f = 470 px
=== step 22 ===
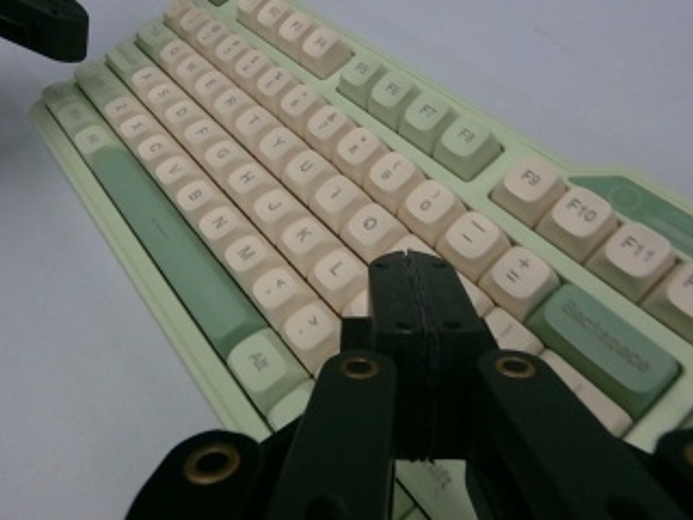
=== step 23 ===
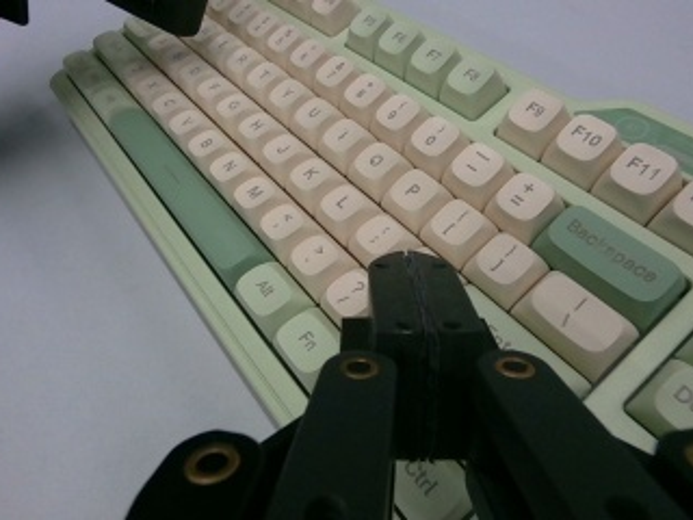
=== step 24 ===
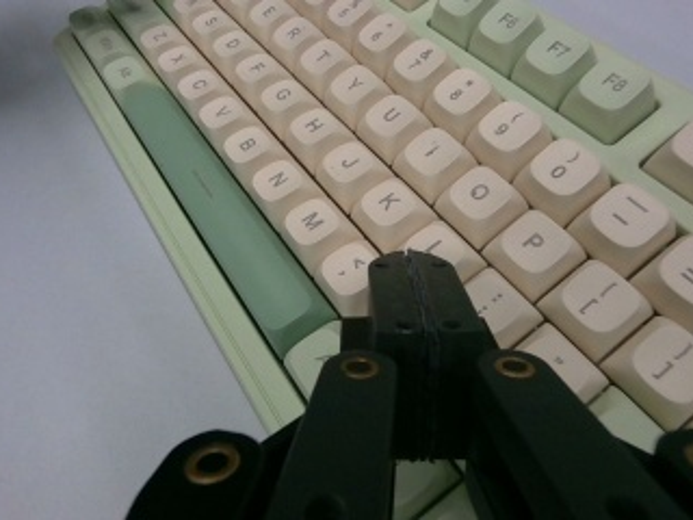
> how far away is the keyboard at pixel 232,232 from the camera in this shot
133 mm
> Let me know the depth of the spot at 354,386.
64 mm
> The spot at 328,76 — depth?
154 mm
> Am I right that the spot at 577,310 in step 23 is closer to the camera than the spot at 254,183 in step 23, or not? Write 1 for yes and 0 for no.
1
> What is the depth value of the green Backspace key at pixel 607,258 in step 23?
121 mm
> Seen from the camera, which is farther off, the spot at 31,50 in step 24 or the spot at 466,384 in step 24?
the spot at 31,50 in step 24
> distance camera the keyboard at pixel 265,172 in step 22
185 mm
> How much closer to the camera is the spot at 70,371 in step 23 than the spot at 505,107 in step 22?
36 mm
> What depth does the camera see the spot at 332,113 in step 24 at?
153 mm
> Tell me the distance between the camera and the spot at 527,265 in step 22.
137 mm
